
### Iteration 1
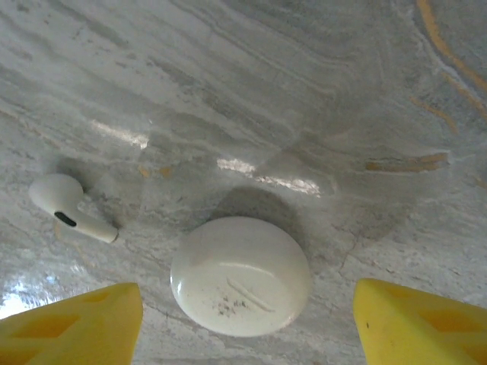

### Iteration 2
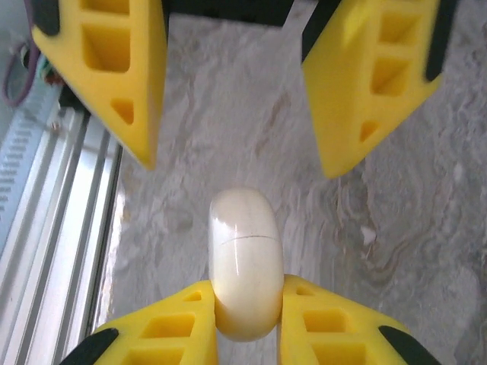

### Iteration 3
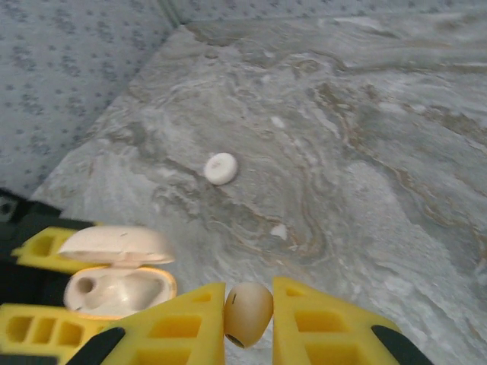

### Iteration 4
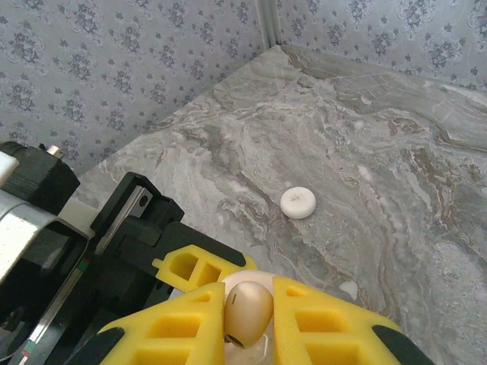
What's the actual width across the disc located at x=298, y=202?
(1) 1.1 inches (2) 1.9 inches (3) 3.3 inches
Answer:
(2)
